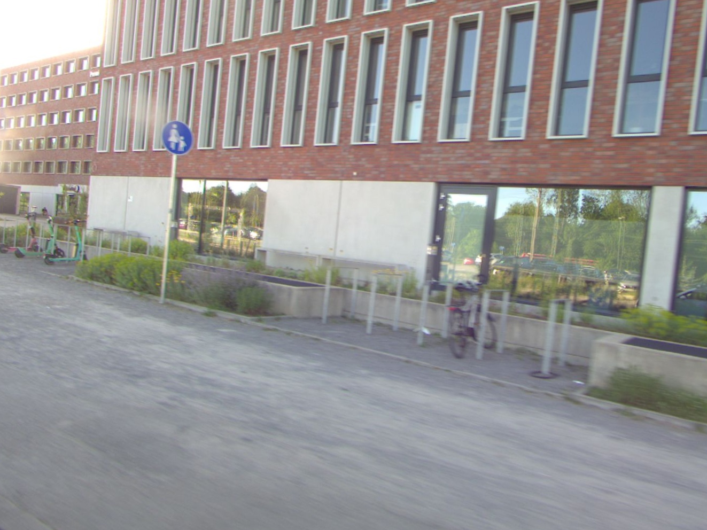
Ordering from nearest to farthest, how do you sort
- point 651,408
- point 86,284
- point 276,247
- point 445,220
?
point 651,408 < point 86,284 < point 445,220 < point 276,247

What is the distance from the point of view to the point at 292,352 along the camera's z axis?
695 cm

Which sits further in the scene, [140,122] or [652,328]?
[140,122]

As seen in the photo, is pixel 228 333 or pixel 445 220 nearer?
pixel 228 333

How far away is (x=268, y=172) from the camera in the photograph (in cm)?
1661

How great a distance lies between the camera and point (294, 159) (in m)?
15.9

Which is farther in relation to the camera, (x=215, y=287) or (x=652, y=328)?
(x=215, y=287)

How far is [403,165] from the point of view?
13544mm

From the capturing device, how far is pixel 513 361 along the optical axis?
7616mm

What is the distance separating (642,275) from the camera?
10200 millimetres

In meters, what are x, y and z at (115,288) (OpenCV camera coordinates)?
(-4.73, 0.45, 10.81)

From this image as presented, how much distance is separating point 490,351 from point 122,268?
7.78 meters

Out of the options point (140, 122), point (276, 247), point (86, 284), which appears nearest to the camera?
point (86, 284)

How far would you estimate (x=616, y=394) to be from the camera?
5915mm

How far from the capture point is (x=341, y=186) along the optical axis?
1479cm

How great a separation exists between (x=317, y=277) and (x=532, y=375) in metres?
5.76

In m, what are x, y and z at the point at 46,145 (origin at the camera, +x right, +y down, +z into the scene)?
(-39.73, -14.89, 71.02)

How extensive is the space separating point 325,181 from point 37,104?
2874 inches

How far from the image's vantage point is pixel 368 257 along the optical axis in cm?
1412

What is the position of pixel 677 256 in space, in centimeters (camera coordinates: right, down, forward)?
(619, -16, 973)

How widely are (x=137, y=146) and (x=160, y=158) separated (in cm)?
168

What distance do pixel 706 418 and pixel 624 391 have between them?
2.63ft

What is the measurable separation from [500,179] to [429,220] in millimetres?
2040
